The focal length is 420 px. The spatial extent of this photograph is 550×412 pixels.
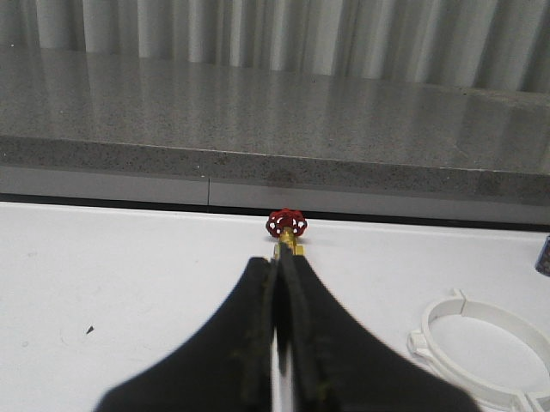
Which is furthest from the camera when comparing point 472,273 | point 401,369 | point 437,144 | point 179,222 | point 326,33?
point 326,33

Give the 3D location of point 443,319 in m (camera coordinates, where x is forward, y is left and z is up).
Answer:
(0.439, -0.173, -0.137)

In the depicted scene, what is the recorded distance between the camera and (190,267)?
1.576 feet

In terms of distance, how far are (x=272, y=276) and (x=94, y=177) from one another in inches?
20.62

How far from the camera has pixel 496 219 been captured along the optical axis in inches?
24.43

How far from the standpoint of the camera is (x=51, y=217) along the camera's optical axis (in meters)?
0.552

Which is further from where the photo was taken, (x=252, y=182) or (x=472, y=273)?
(x=252, y=182)

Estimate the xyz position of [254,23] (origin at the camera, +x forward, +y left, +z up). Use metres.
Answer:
(1.072, 0.053, 0.414)

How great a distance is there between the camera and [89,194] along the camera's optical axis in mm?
589

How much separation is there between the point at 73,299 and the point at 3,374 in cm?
9.2

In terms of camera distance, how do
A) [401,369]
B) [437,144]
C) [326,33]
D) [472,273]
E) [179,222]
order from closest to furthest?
1. [401,369]
2. [472,273]
3. [179,222]
4. [437,144]
5. [326,33]

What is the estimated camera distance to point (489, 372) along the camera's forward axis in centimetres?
38.0

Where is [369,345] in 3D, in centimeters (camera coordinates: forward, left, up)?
(7.5, -1.7, -2.8)

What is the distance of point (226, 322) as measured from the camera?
8.5 cm

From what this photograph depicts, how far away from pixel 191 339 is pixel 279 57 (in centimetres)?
107.3

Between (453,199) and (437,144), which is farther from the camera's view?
(437,144)

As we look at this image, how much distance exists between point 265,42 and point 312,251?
2.400 ft

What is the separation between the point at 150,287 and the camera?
0.443 meters

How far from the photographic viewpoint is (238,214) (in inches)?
23.99

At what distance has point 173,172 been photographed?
0.568 meters

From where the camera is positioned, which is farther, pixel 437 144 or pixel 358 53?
pixel 358 53

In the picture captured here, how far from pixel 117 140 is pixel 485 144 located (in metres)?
0.551

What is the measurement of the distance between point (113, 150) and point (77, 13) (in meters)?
0.747
